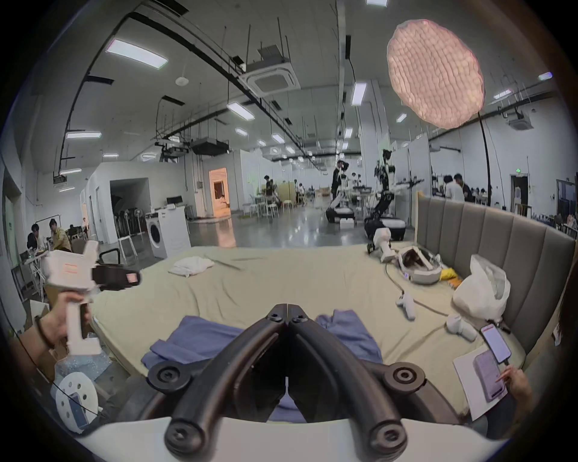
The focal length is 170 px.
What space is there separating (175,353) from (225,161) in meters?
7.98

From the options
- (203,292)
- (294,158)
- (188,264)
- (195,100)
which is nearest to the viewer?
(203,292)

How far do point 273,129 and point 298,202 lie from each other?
11.883 feet

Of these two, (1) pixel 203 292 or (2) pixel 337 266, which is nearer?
(1) pixel 203 292

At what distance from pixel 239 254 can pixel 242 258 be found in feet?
0.28

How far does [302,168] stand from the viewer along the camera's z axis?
7.33 metres

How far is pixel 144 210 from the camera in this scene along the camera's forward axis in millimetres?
5643

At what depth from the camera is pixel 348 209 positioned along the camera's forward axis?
4.04 metres

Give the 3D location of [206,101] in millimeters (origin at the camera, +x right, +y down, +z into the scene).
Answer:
(-3282, -5139, 4939)

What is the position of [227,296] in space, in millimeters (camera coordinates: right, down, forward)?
(-268, 283, 678)

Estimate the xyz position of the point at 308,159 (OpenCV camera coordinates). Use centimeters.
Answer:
(84.8, -322.7, 720.5)

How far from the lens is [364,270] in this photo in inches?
31.86

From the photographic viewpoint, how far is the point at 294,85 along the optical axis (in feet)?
9.19

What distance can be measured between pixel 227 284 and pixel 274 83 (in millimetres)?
3810

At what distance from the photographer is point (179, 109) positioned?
195.32 inches

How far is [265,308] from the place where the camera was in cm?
59.6

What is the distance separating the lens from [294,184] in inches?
281.47

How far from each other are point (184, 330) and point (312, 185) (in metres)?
7.48

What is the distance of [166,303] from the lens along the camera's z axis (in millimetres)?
597

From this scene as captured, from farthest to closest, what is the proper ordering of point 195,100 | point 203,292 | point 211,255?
point 195,100 > point 211,255 > point 203,292

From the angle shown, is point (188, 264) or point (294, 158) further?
point (294, 158)

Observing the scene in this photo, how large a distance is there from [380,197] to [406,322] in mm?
2579

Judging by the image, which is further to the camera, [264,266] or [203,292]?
[264,266]
